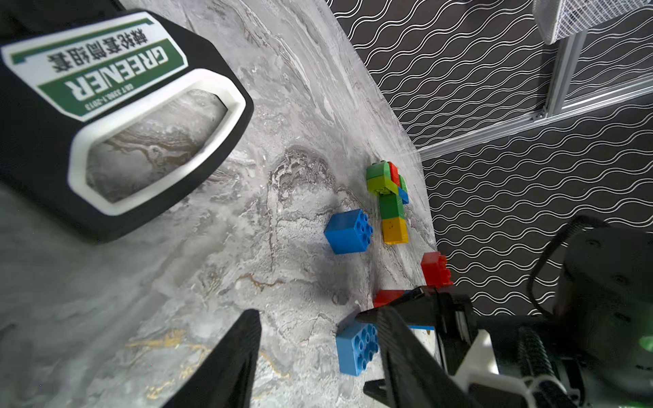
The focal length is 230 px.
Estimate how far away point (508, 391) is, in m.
0.120
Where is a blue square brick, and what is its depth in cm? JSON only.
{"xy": [348, 231], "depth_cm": 23.8}
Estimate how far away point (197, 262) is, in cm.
13.9
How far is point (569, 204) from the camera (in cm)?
64.3
